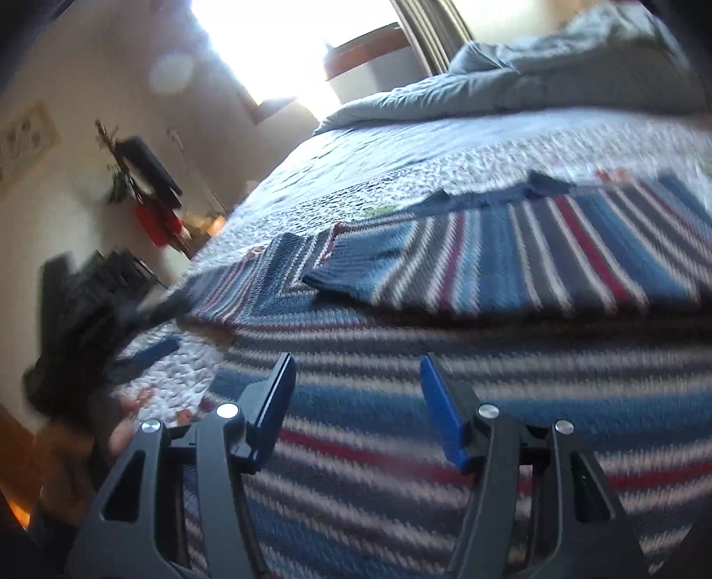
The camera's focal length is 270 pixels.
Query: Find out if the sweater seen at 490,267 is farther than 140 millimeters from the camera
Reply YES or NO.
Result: YES
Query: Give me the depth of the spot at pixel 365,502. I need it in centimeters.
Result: Around 11.4 centimeters.
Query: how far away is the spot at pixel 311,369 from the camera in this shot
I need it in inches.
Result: Maybe 8.0 inches.
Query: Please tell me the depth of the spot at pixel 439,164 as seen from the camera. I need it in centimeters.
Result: Estimated at 44.3 centimeters.
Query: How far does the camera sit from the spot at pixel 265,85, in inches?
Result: 62.7 inches.
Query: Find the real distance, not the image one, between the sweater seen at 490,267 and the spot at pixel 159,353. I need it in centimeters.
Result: About 33.5 centimeters apart.
